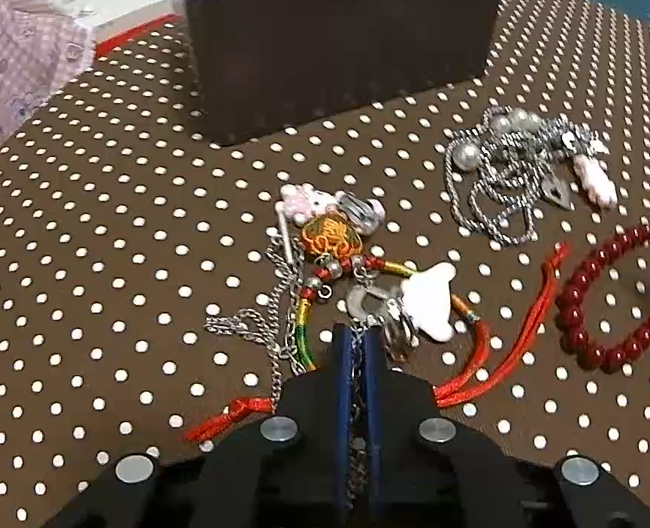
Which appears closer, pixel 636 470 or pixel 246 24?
pixel 636 470

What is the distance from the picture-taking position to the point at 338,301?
0.14m

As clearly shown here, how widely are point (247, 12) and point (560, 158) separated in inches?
5.50

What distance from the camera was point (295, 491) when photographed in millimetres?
72

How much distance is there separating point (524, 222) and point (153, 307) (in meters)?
0.14

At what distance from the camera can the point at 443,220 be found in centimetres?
16.2

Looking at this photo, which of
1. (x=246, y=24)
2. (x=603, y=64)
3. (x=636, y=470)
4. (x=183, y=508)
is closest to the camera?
(x=183, y=508)

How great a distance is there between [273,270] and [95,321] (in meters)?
0.06

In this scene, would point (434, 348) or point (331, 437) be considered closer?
point (331, 437)

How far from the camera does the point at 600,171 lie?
164mm

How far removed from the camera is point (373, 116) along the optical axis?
19.6cm

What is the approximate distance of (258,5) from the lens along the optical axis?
13.9 cm

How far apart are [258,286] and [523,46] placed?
0.703 feet

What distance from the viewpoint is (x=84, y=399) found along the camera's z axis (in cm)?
12.6

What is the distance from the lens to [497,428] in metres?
0.12

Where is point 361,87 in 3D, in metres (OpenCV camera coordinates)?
(0.015, -0.076, 0.188)

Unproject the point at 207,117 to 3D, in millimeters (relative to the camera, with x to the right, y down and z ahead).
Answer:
(-49, -59, 178)

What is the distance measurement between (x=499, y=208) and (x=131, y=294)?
136 mm

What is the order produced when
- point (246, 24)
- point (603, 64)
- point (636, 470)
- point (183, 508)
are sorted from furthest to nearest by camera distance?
point (603, 64) → point (246, 24) → point (636, 470) → point (183, 508)

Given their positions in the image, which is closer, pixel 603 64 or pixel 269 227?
pixel 269 227

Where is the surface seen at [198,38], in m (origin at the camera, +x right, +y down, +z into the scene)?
(-0.046, -0.078, 0.144)

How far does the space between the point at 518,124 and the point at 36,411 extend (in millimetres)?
207

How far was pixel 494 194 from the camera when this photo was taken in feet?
0.54
